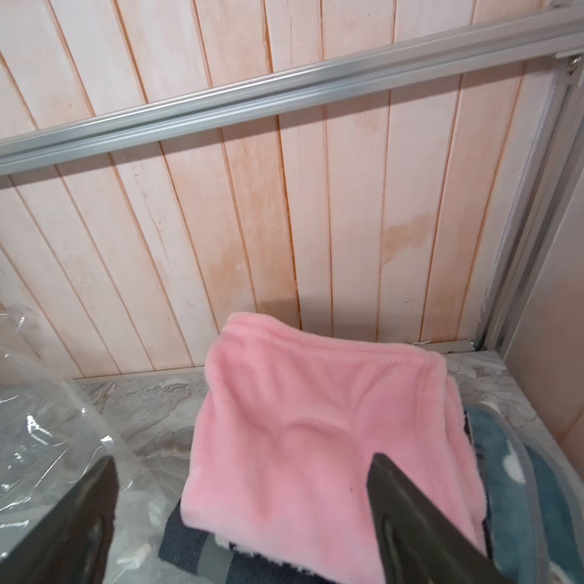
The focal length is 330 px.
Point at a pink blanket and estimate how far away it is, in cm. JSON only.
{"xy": [311, 402], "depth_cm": 32.0}
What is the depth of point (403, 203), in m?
0.386
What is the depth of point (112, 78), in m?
0.345
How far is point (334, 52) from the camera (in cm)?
31.3
